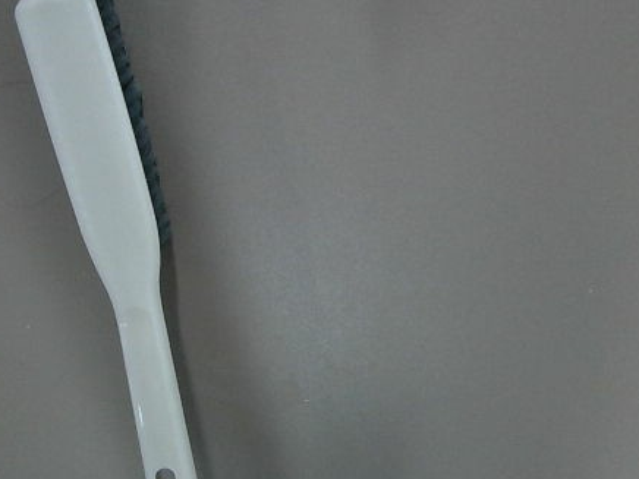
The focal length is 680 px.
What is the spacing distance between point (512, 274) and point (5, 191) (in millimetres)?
292

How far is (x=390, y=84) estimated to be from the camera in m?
0.362

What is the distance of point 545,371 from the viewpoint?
0.415m

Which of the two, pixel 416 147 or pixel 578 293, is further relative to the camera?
pixel 578 293

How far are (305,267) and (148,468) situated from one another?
0.445ft

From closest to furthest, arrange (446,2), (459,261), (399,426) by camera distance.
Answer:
(446,2) < (459,261) < (399,426)

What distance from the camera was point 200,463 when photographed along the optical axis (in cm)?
42.6

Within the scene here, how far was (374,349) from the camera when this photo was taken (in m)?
0.407

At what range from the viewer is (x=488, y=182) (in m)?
0.381

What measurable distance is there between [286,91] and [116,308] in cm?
14.4

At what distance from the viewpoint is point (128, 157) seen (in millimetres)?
317

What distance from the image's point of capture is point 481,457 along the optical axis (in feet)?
1.414

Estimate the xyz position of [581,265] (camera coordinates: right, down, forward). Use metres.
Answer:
(0.147, 0.015, 0.397)

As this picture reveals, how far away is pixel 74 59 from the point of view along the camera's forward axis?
301 mm

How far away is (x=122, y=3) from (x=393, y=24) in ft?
0.468

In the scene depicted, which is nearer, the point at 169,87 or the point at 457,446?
the point at 169,87

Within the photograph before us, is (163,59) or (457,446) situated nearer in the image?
(163,59)

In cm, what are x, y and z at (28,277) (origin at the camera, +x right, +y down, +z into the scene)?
(-17.0, 2.3, 38.6)

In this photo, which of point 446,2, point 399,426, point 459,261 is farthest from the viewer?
point 399,426

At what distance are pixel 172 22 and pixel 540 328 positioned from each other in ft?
0.886

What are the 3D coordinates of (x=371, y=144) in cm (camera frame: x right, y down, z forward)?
(2.8, -5.2, 37.1)

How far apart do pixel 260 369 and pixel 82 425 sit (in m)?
0.117

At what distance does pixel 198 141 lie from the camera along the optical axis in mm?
367
